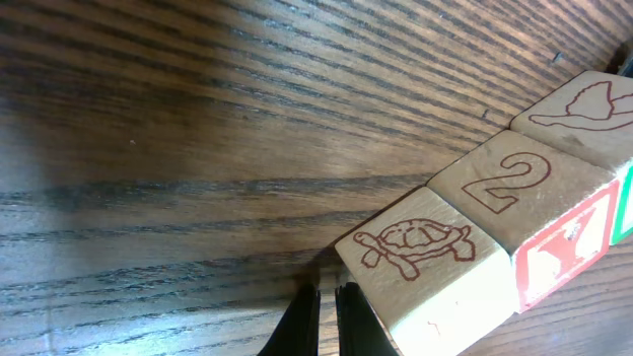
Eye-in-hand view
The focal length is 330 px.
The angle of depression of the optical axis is 55°.
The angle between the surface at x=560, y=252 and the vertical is 87°.
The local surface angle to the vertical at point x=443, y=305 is 83°.
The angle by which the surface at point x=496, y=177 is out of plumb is 6°.
